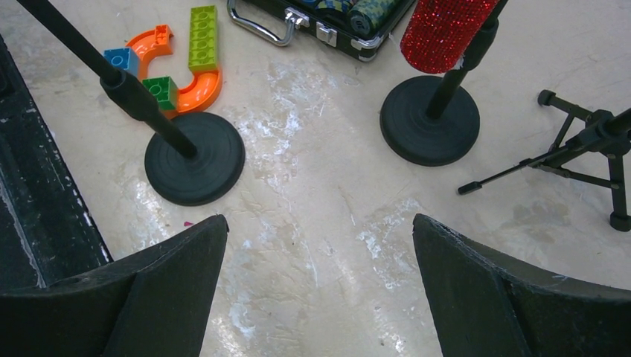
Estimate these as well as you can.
Prompt: Range to the point at (517,140)?
A. 36.0 cm B. 67.4 cm
Response: A

Prompt: Range to the point at (196,36)?
A. 82.0 cm B. 38.9 cm C. 173.0 cm
Response: B

Prompt: Range to the point at (41,45)?
A. 160.0 cm B. 82.3 cm C. 42.3 cm D. 21.8 cm
Response: C

Prompt: Range to the point at (377,185)?
A. 17.8 cm B. 34.9 cm
Response: B

Prompt: Range to the point at (615,108)?
A. 22.3 cm B. 8.1 cm C. 37.0 cm D. 13.5 cm
Response: C

Prompt: Range to the point at (559,173)?
A. 58.8 cm B. 32.5 cm
Response: B

Prompt: If you measured straight from the point at (517,140) to the point at (196,36) with a ruler, what would you get?
A. 22.5 cm B. 39.5 cm
Response: B

Prompt: Please report the distance between the lens and the point at (35,155).
A. 36.9 cm B. 51.7 cm C. 26.4 cm D. 72.4 cm
Response: A

